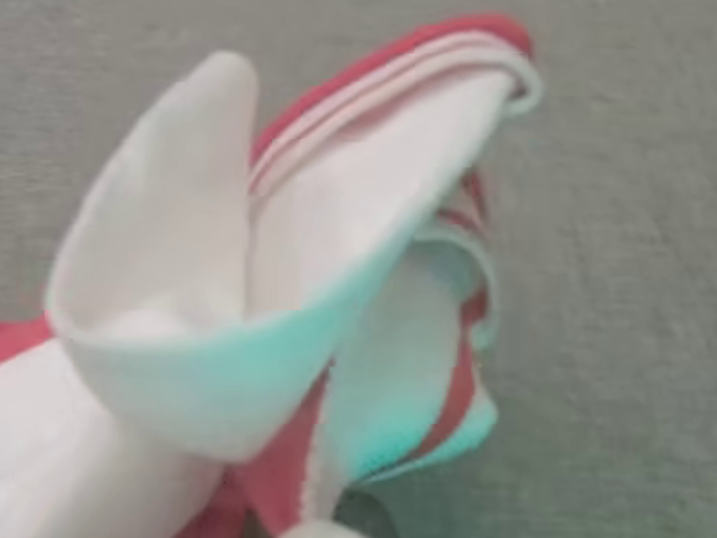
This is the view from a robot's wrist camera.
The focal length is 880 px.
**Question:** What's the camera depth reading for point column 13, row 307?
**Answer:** roughly 18.2 centimeters

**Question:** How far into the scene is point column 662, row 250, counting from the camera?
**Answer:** roughly 19.8 centimeters

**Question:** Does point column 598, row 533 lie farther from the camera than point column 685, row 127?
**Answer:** no

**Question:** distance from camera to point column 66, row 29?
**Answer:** roughly 24.1 centimeters

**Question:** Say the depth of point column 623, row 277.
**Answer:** roughly 19.3 centimeters

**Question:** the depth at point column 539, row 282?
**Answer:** roughly 19.1 centimeters

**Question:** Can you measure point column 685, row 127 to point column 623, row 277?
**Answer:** roughly 5.0 centimeters

